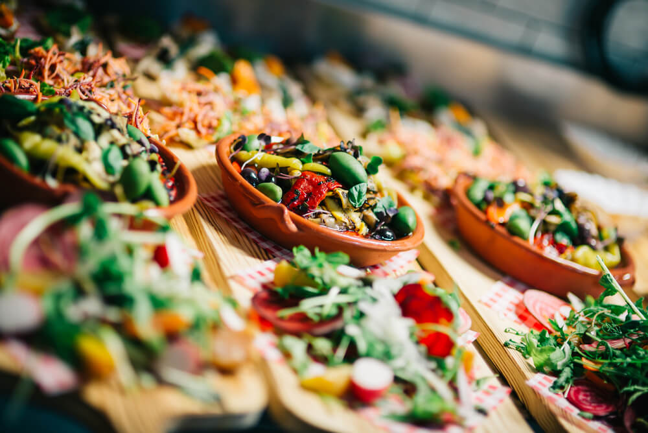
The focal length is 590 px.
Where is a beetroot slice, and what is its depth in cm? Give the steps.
Position in the image: (292, 321)
Opposite edges: (252, 301), (339, 328)
Size in pixels = √((339 - 252)² + (328 - 301)²) = 91 px
True size ≈ 5.4 cm
Depth = focal length · true size / size in pixels = 590 · 5.4 / 91 = 35.0 cm
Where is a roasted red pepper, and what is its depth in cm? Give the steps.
Position in the image: (427, 315)
Opposite edges: (407, 284), (449, 354)
Size in pixels = √((449 - 407)² + (354 - 284)²) = 82 px
True size ≈ 4.9 cm
Depth = focal length · true size / size in pixels = 590 · 4.9 / 82 = 35.3 cm
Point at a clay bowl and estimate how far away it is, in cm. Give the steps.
Position in the image: (299, 225)
Opposite edges: (223, 186), (412, 248)
Size in pixels = √((412 - 223)² + (248 - 186)²) = 199 px
True size ≈ 13.5 cm
Depth = focal length · true size / size in pixels = 590 · 13.5 / 199 = 40.0 cm
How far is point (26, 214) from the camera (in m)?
0.29
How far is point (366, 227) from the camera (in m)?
0.41
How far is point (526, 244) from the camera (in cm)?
47.9
